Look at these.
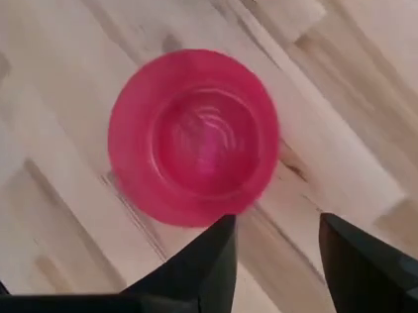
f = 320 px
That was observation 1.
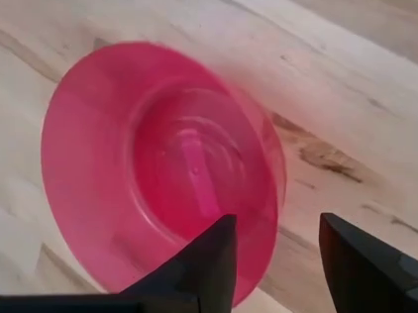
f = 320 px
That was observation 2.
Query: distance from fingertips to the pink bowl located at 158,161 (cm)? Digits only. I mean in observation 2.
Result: 9.4
